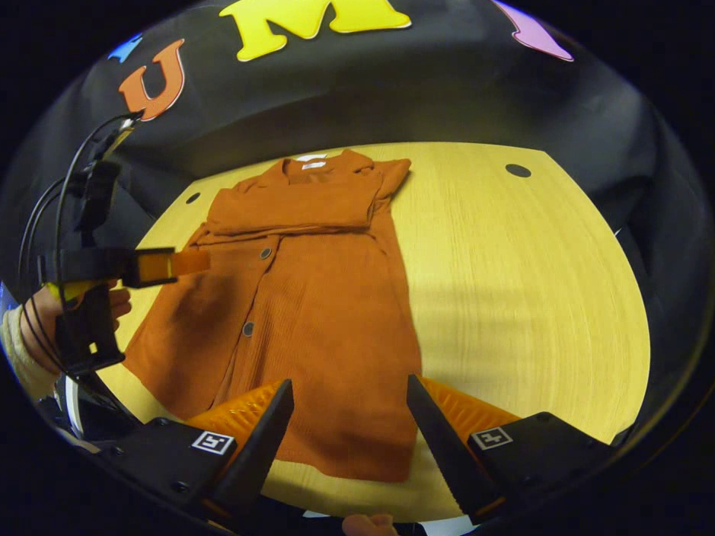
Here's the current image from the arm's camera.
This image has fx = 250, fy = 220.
The scene depth at the surface at (526, 148) is 43.3 centimetres.
The surface at (338, 409) and the surface at (184, 406) are 20.9 centimetres apart.
Between the surface at (338, 409) and the surface at (175, 312), the greater distance from the camera belongs to the surface at (175, 312).
From the viewpoint of this photo, the surface at (475, 103) is 36.4 centimetres away.
The surface at (387, 416) sits 18.3 centimetres from the camera.
The surface at (184, 406) lies at roughly 20.4 centimetres from the camera.
The depth of the surface at (519, 210) is 31.6 centimetres.
